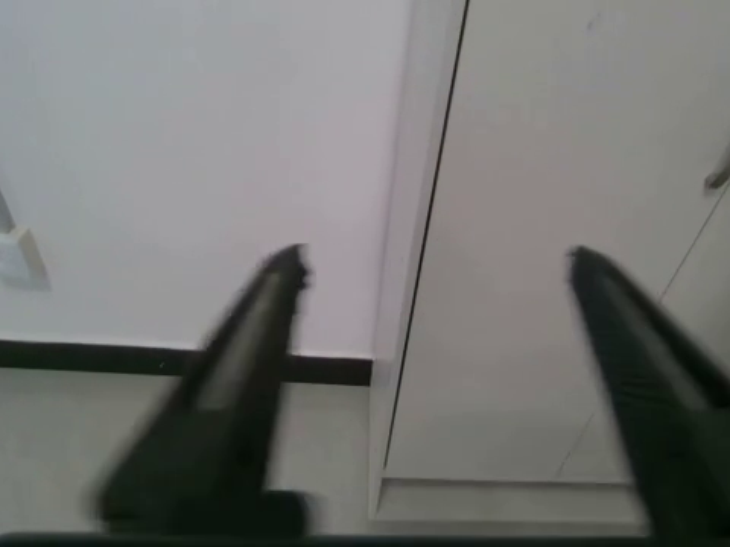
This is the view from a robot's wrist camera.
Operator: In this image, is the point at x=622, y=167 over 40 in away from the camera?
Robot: No.
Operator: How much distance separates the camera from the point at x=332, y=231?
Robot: 0.825 m.
